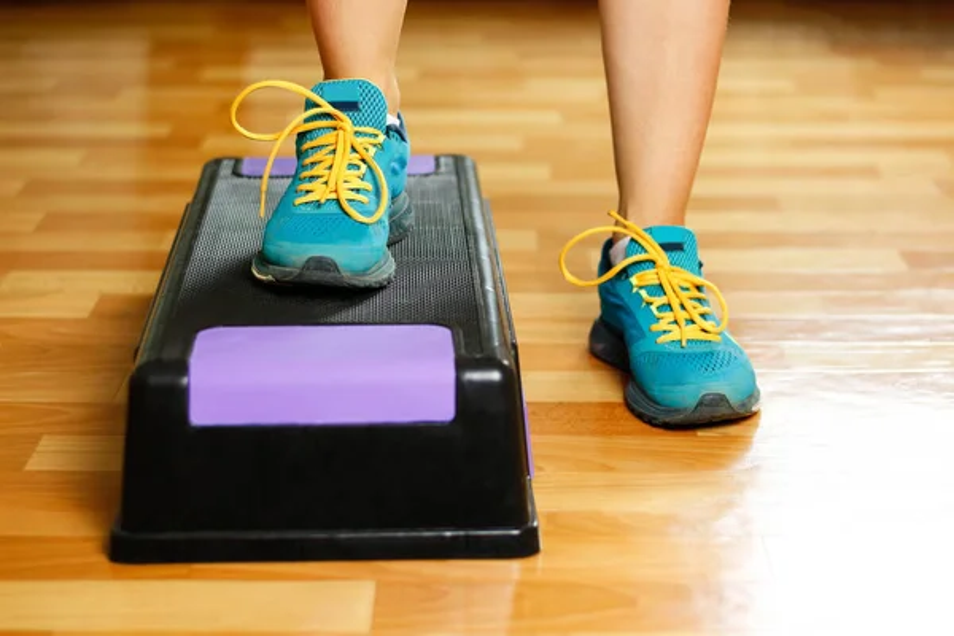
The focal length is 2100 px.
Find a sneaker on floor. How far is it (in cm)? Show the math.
Location: (667, 331)
Opposite edges: (611, 213), (714, 422)
Span in the image = √((714 - 611)² + (422 - 213)²) = 233 px
Physical span ≈ 17.7 cm
Distance = focal length · physical span / span in the image = 2100 · 17.7 / 233 = 159.5 cm
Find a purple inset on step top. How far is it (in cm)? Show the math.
Location: (323, 376)
Opposite edges: (190, 379), (453, 372)
Span in the image = √((453 - 190)² + (379 - 372)²) = 263 px
Physical span ≈ 17.4 cm
Distance = focal length · physical span / span in the image = 2100 · 17.4 / 263 = 138.9 cm
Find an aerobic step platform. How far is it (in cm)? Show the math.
Location: (328, 395)
Opposite edges: (127, 436), (515, 356)
Span in the image = √((515 - 127)² + (436 - 356)²) = 396 px
Physical span ≈ 26.4 cm
Distance = focal length · physical span / span in the image = 2100 · 26.4 / 396 = 140.0 cm
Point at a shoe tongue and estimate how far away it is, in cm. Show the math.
Location: (353, 102)
Opposite edges: (312, 91), (387, 112)
Span in the image = √((387 - 312)² + (112 - 91)²) = 78 px
Physical span ≈ 5.8 cm
Distance = focal length · physical span / span in the image = 2100 · 5.8 / 78 = 156.2 cm
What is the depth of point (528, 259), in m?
1.940
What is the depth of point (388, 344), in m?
1.419
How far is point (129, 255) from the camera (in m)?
1.948
